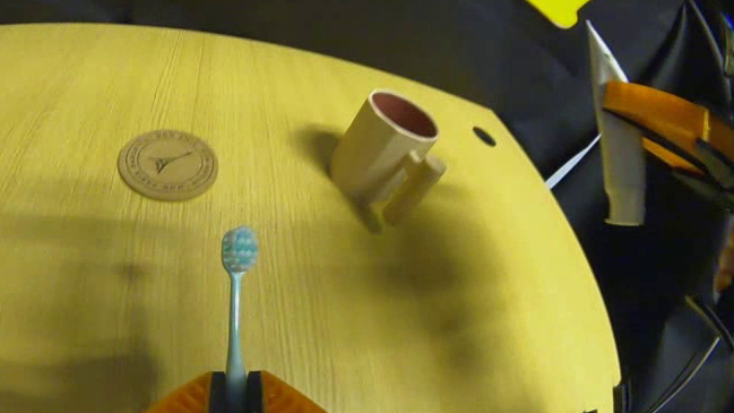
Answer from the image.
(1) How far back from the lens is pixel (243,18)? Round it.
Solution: 45 centimeters
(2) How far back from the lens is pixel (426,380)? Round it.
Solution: 27 centimeters
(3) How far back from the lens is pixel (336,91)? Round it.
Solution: 51 centimeters
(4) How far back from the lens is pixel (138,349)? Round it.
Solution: 17 centimeters
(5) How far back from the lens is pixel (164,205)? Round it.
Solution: 25 centimeters
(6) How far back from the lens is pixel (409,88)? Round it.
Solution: 65 centimeters
